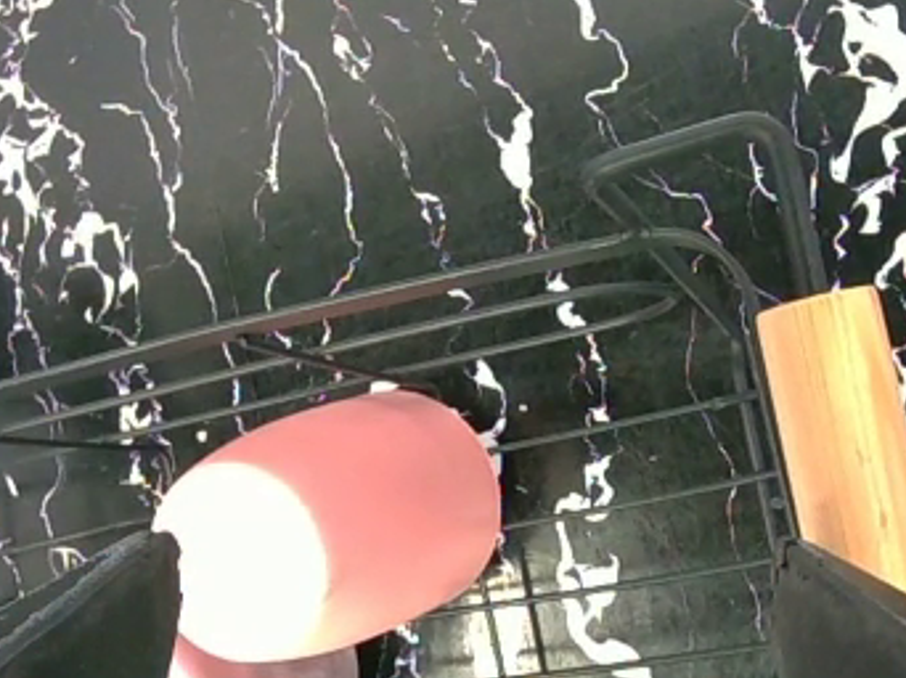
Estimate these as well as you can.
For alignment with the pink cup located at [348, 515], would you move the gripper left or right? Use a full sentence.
To line up with the pink cup located at [348, 515], the gripper must shift left.
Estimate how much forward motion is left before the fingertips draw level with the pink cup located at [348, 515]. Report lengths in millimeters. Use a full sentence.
The axial distance from the jaws to the pink cup located at [348, 515] is 75 millimeters.
